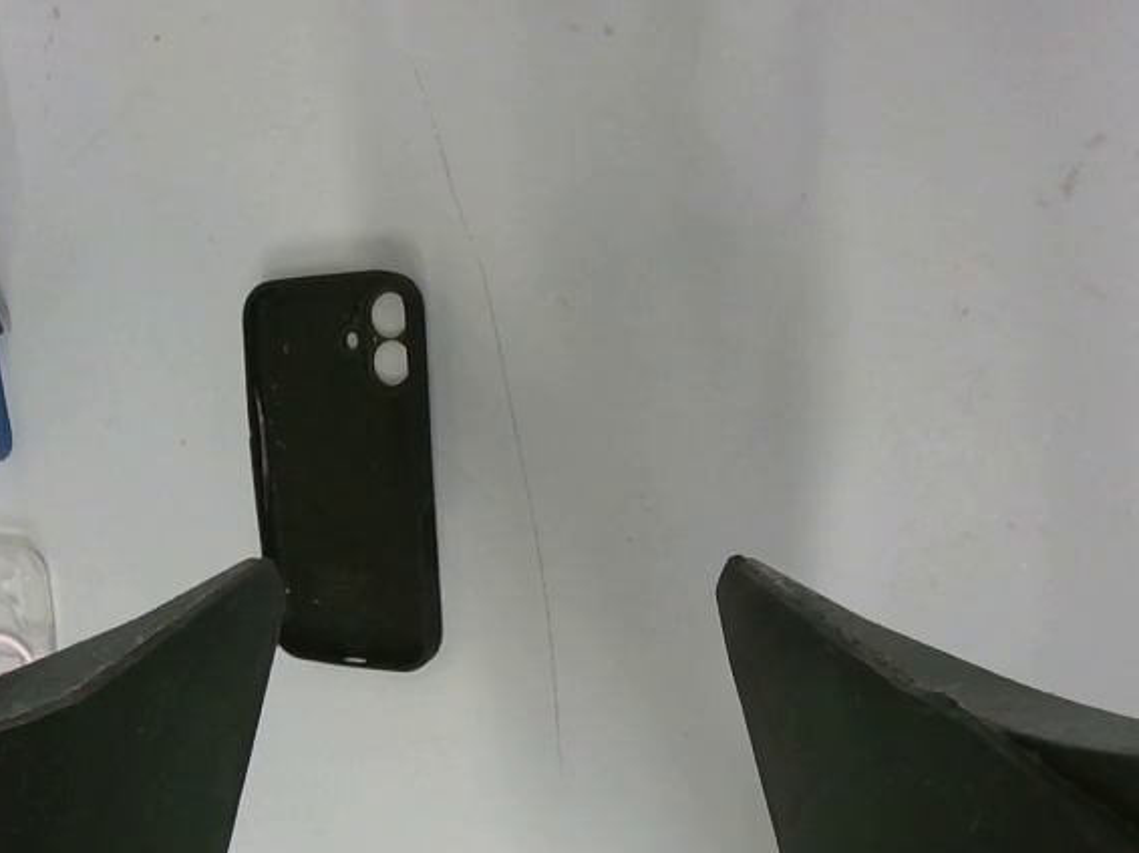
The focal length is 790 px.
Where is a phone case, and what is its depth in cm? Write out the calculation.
Position in the image: (341, 437)
Edges: (332, 276), (352, 663)
Apparent size = sqrt((352 - 332)^2 + (663 - 276)^2) = 388 px
Actual size ≈ 15.3 cm
Distance = focal length * actual size / apparent size = 790 * 15.3 / 388 = 31.2 cm
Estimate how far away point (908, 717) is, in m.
0.081
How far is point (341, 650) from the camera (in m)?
0.322
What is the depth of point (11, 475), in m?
0.394
